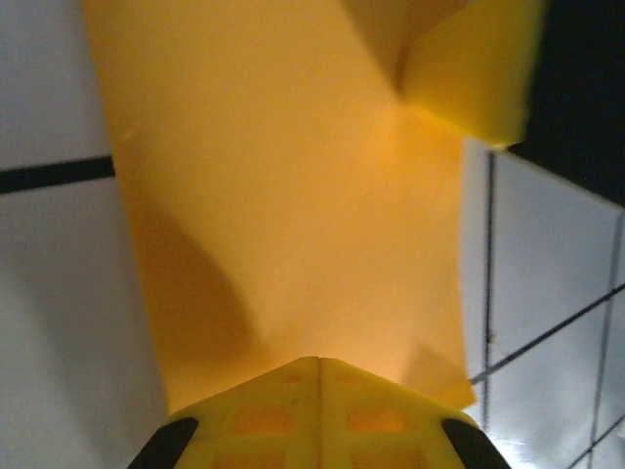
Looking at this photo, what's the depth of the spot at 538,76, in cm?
That's 7.3 centimeters.
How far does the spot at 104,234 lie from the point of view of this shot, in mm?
The camera is 75 millimeters from the spot at 104,234.
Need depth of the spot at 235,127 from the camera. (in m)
0.084 meters or so.
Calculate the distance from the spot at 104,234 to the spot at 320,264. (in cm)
Around 5.1 centimeters, point to point.
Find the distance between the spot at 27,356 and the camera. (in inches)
2.9 inches.
